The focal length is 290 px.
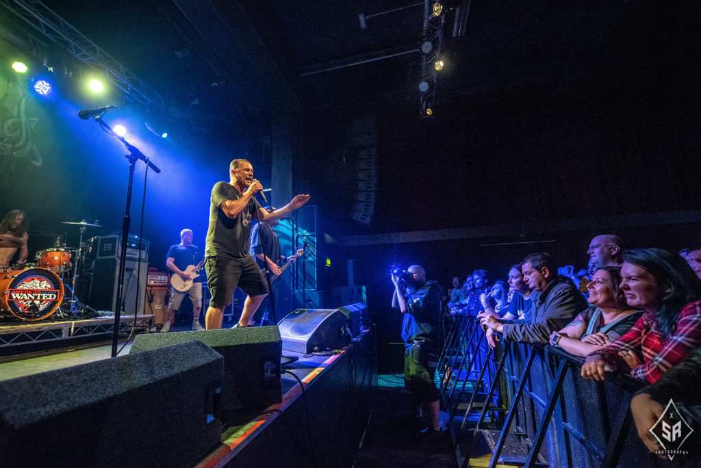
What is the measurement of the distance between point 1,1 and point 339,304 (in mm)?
7199

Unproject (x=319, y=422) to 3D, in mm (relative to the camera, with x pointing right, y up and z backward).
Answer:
(-194, -1174, -1796)

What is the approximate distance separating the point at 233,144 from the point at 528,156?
797 centimetres

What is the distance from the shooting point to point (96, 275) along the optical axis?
224 inches

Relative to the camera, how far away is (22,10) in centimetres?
430

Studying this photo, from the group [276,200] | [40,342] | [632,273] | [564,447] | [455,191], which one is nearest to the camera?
[632,273]

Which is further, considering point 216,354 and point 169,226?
point 169,226

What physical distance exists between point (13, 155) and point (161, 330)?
401 cm

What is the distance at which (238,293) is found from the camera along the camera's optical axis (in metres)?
6.80

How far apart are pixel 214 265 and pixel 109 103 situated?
603cm

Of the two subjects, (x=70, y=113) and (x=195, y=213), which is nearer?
(x=70, y=113)

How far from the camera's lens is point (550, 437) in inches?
78.8

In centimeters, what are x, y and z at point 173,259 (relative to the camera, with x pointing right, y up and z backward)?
(-331, -48, -539)

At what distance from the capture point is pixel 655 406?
96cm

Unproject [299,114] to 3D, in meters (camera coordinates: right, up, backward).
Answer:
(-1.19, 2.79, -6.73)

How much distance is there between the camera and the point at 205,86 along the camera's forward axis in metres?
6.34

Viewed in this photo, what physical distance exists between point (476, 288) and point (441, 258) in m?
2.24

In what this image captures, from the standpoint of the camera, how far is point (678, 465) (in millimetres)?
929

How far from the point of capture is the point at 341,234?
838 cm

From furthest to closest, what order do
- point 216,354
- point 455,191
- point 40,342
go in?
point 455,191 → point 40,342 → point 216,354

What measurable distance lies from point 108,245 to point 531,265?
23.5 feet

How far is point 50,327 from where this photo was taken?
3.62 m

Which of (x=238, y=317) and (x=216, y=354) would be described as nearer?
(x=216, y=354)
